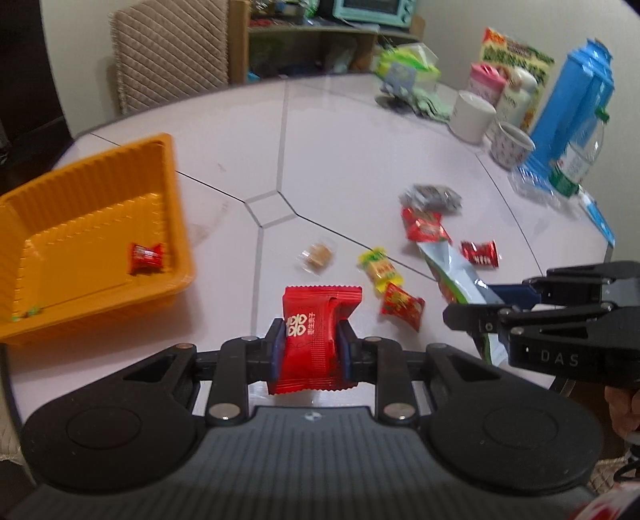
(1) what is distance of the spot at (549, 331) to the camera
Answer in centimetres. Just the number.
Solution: 10.4
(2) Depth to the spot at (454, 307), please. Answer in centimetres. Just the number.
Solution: 17.7
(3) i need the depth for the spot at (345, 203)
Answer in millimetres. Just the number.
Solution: 362
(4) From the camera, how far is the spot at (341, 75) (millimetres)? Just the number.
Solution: 659
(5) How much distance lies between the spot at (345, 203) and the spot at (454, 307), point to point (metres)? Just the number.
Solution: 0.215
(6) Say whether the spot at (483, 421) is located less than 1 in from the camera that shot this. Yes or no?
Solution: no
